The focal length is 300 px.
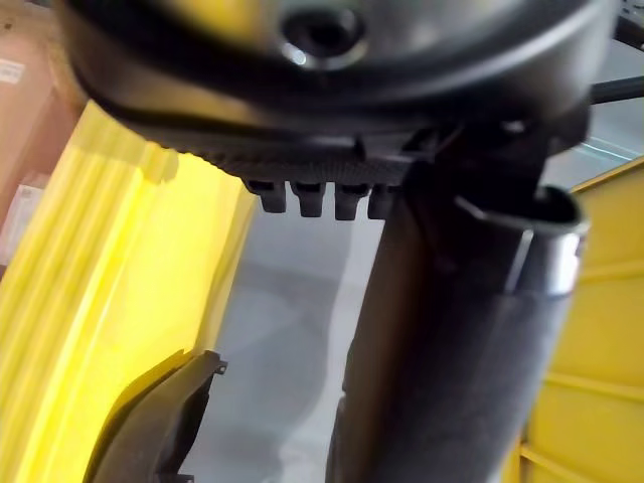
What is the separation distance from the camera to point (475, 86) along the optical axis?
0.04 m

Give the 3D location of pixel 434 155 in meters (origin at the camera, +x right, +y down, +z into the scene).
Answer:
(0.017, -0.018, 0.053)

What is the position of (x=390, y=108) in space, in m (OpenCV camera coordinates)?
(0.009, -0.023, 0.047)

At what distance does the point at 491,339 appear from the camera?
1.79 inches

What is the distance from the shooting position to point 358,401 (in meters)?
0.06

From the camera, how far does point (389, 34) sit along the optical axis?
0.139 ft

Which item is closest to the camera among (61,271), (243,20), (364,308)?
(243,20)

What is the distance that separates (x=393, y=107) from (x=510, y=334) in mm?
39

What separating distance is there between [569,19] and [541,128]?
0.048 ft

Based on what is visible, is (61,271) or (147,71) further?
(61,271)

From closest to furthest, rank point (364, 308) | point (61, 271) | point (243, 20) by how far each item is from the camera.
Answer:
point (243, 20) → point (364, 308) → point (61, 271)

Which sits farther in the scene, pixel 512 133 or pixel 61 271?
pixel 61 271

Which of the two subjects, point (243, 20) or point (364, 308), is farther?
point (364, 308)

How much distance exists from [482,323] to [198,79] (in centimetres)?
5.6

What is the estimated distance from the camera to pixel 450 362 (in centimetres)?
4.7

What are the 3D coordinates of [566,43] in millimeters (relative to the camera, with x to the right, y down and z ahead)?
(33, -31, 43)

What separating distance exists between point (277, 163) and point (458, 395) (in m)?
0.05

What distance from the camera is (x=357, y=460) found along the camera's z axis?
0.06 meters

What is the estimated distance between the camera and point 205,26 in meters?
0.04

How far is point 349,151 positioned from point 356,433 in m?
0.06

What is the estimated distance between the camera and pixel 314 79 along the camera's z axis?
45mm

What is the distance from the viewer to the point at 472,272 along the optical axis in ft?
0.14
